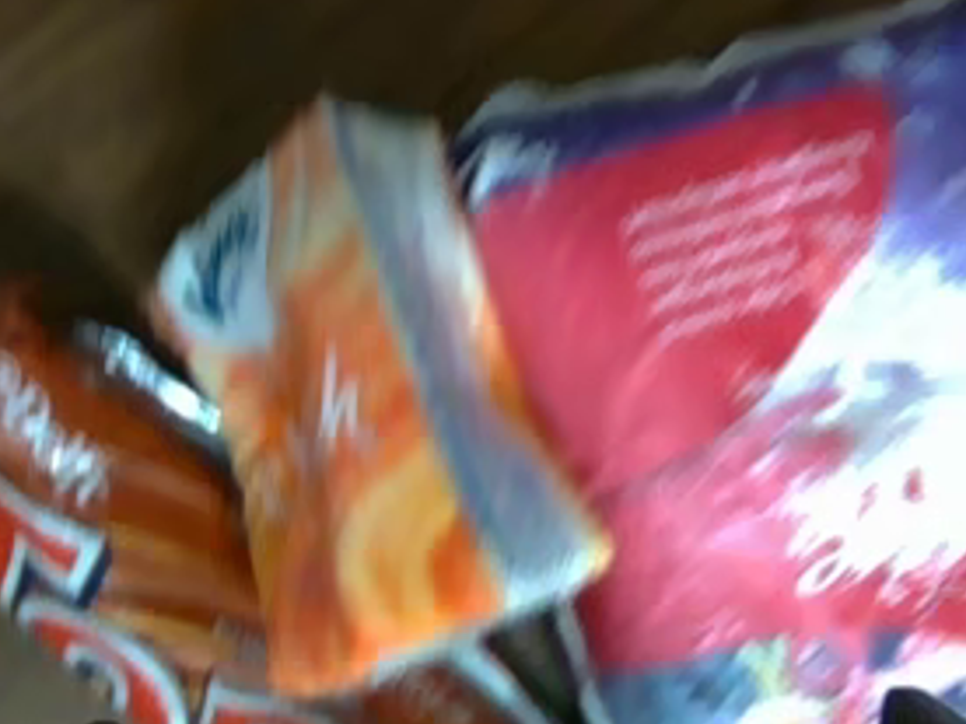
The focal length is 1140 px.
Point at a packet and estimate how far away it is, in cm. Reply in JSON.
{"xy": [425, 533], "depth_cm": 15.0}
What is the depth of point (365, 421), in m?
0.153
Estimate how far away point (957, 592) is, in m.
0.178
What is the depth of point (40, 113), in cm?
19.6
